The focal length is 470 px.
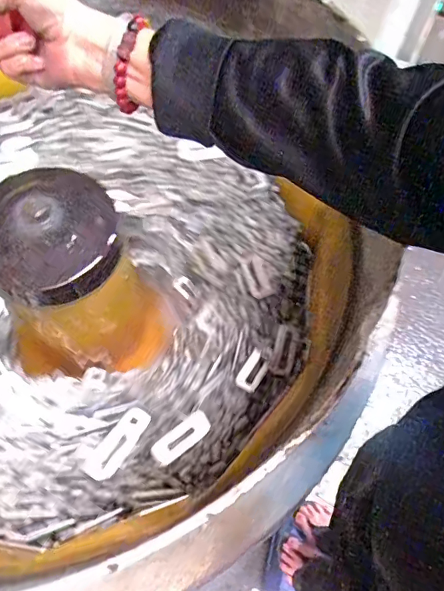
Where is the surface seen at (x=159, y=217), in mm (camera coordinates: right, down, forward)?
(-97, -120, 722)

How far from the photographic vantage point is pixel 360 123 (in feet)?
0.97

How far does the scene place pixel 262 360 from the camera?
1.907 feet

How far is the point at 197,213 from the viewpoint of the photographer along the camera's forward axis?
0.70m

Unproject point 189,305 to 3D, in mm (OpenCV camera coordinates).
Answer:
(-49, 15, 711)

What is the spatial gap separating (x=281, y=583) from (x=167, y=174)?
3.416 ft

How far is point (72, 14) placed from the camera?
14.03 inches

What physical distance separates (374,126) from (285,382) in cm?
34.3

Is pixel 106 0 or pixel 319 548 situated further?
pixel 319 548

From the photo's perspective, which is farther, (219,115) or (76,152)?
(76,152)

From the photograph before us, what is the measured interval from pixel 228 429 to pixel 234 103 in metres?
0.34

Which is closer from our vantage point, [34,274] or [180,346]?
[34,274]

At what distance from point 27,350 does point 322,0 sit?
655 mm

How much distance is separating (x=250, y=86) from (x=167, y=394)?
38.5 centimetres

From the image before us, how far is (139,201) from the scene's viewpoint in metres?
0.72

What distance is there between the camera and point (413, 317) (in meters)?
1.74

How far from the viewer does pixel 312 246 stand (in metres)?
0.62

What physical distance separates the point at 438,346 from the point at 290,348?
4.444 feet

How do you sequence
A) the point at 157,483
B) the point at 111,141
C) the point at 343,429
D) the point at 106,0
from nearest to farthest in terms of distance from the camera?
the point at 343,429 → the point at 157,483 → the point at 106,0 → the point at 111,141

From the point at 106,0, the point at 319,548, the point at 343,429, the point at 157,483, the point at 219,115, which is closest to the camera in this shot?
the point at 219,115

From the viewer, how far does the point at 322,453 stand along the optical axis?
0.39 metres

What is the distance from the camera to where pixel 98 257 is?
52.8 cm

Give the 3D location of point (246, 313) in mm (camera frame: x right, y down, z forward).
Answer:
(33, 23, 616)
